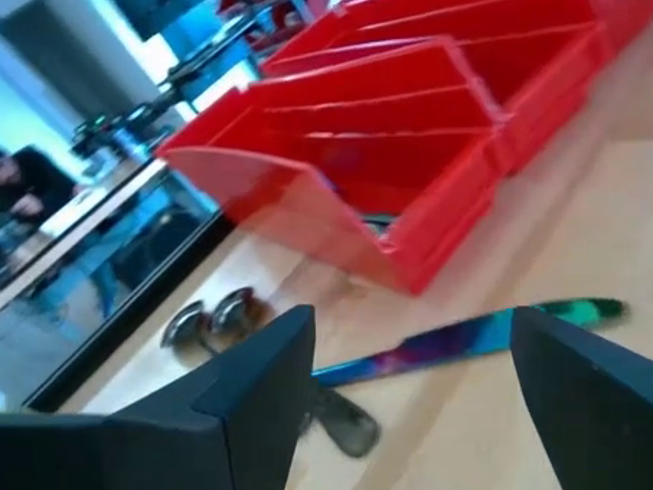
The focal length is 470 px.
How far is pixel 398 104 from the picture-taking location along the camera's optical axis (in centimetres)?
29.5

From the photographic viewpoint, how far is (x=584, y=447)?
0.068 m

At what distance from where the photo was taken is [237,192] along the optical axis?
36.1 centimetres

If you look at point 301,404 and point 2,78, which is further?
point 2,78

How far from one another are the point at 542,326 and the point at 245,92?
41.6cm

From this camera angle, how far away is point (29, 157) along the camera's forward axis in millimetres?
2839

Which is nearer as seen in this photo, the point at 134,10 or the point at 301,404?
the point at 301,404

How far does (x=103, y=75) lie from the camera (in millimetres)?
3233

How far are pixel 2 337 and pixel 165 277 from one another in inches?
122.89

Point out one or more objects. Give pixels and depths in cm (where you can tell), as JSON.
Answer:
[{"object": "loose knife", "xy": [473, 343], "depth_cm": 21.5}, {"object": "bins", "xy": [443, 157]}]

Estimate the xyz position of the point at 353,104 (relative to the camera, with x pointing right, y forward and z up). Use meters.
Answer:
(0.020, 0.329, 0.099)

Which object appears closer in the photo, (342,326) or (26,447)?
(26,447)

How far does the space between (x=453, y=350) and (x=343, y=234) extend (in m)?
0.083

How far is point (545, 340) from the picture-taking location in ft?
0.272

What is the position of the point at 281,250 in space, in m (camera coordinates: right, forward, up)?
(-0.036, 0.390, -0.004)

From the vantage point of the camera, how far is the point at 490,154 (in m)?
0.248

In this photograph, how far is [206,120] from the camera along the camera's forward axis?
45.7 cm

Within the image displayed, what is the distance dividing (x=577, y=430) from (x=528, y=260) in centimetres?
18.0
